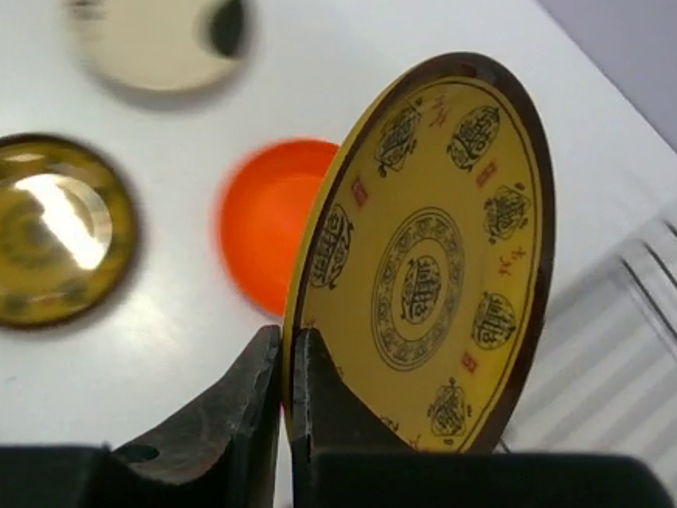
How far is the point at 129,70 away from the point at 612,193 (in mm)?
445

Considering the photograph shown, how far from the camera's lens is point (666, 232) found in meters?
0.582

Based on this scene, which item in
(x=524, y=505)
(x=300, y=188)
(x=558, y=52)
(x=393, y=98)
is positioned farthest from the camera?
(x=558, y=52)

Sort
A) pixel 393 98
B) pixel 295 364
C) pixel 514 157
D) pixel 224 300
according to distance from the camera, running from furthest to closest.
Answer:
pixel 224 300
pixel 514 157
pixel 393 98
pixel 295 364

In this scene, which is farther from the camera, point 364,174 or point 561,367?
point 561,367

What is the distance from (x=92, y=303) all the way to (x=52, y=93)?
0.572 feet

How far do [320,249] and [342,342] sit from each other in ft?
0.114

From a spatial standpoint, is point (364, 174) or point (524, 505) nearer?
point (524, 505)

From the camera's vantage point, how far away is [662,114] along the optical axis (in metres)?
0.610

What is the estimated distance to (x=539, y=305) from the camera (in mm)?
249

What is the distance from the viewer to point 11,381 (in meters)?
0.412

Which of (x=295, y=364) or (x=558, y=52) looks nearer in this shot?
(x=295, y=364)

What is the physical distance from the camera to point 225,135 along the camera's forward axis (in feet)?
1.638

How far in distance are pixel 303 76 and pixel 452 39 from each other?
0.155 meters

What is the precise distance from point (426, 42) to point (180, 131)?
245 millimetres

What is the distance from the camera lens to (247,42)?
52.3 cm

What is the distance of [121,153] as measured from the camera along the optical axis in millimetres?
474

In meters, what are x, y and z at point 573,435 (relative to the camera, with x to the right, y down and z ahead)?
(0.192, 0.149, 0.503)

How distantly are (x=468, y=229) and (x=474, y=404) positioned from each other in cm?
6.9

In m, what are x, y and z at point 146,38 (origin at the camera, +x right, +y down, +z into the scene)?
(-0.159, -0.179, 0.499)

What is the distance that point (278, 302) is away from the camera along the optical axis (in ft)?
1.525

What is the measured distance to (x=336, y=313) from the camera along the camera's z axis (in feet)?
0.575

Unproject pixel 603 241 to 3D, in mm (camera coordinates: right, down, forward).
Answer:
(240, -11, 561)
